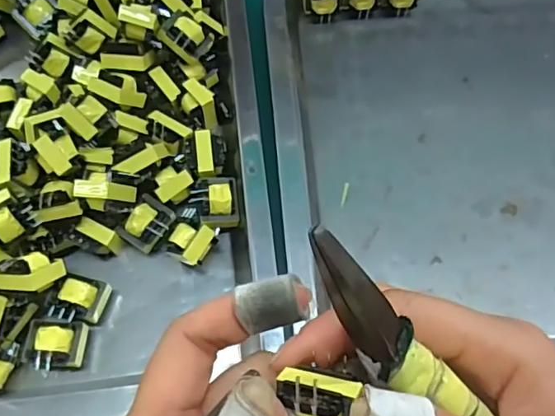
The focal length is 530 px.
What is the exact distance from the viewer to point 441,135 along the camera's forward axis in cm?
30.0

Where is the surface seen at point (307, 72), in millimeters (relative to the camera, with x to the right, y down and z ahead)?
(18, -81, 316)

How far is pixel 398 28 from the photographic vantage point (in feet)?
1.092

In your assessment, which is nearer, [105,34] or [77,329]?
[77,329]

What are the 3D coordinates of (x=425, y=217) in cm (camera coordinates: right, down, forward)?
(7.8, 0.5, 28.0)

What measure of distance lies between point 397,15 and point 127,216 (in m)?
0.211

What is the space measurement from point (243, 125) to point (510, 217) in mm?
150

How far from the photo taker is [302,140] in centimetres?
28.3

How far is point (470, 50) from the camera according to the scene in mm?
324

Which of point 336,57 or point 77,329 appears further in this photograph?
point 336,57

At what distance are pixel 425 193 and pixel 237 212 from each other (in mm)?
103

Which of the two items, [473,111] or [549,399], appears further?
[473,111]

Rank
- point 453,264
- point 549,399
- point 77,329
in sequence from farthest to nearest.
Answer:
point 453,264
point 77,329
point 549,399

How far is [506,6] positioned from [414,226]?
6.61 inches

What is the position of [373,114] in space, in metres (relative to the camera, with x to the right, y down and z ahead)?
(0.056, -0.054, 0.307)

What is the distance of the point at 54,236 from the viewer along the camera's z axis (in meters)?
0.257

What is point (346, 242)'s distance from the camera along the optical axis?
273 mm

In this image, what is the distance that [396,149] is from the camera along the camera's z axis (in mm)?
298

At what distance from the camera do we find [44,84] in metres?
0.286

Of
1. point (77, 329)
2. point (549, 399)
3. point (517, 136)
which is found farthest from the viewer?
point (517, 136)

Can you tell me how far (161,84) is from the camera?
0.952 feet

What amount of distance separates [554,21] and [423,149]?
0.129 m

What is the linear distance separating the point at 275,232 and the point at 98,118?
10.2cm
